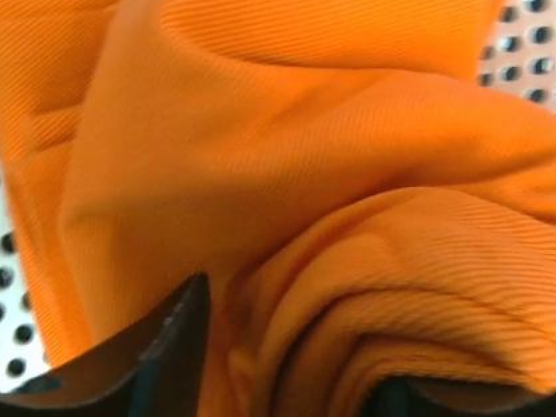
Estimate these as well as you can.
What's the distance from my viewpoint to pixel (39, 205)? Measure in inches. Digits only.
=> 6.3
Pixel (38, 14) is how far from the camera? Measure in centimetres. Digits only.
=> 15.5
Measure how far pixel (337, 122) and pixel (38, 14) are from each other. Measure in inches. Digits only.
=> 3.9
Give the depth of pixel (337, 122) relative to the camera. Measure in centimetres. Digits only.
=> 12.0
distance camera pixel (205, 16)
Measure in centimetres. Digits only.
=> 12.2
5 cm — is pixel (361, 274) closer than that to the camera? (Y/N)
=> N
